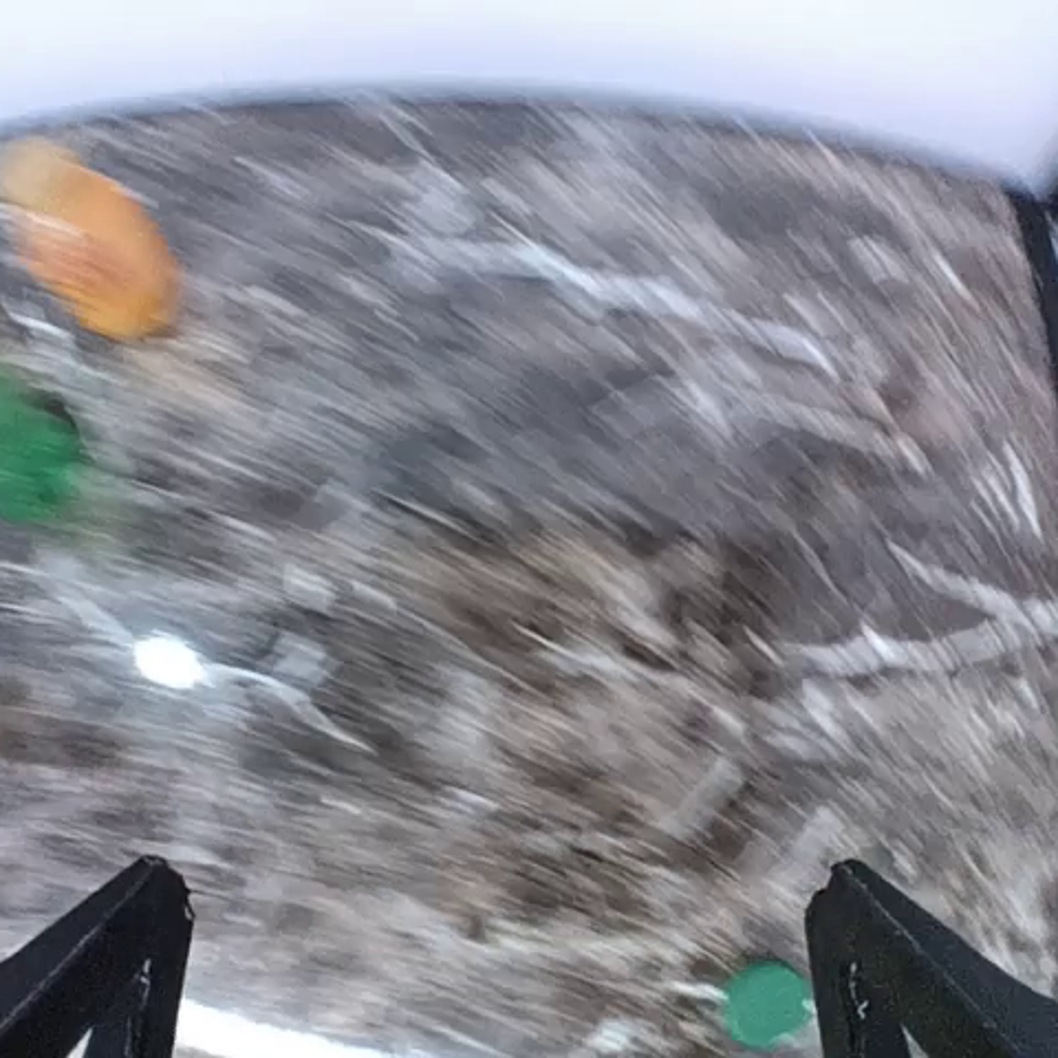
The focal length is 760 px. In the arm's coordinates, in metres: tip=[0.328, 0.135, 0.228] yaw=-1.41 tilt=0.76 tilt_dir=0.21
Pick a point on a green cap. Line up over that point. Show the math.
Green cap: at (768, 997)
Spot straight below the gripper: (529, 815)
Gap right in the picture ≈ 0.102 m
Gap up in the picture ≈ -0.088 m
Picture right, in the arm's axes = (cos(yaw), sin(yaw)) = (cos(-1.41), sin(-1.41)) = (0.160, -0.987)
Picture up, in the arm's axes = (-sin(yaw), cos(yaw)) = (0.987, 0.160)
Move = gap right × picture right + gap up × picture up = 0.102 × (0.160, -0.987) + (-0.088) × (0.987, 0.160) = (-0.071, -0.115) m
Target = tip + move = (0.328, 0.135) + (-0.071, -0.115) = (0.257, 0.020) m
Length of the move = √((-0.071)² + (-0.115)²) = 0.135 m
Already lined up (within 0.02 m)? 0.135 ≥ 0.02, so no
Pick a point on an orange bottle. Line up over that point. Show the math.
Orange bottle: at (91, 243)
Spot straight below the gripper: (529, 815)
Gap right in the picture ≈ -0.213 m
Gap up in the picture ≈ 0.259 m
Picture right, in the arm's axes = (cos(yaw), sin(yaw)) = (cos(-1.41), sin(-1.41)) = (0.160, -0.987)
Picture up, in the arm's axes = (-sin(yaw), cos(yaw)) = (0.987, 0.160)
Move = gap right × picture right + gap up × picture up = -0.213 × (0.160, -0.987) + 0.259 × (0.987, 0.160) = (0.222, 0.252) m
Target = tip + move = (0.328, 0.135) + (0.222, 0.252) = (0.550, 0.387) m
Length of the move = √(0.222² + 0.252²) = 0.336 m
Already lined up (within 0.02 m)? 0.336 ≥ 0.02, so no
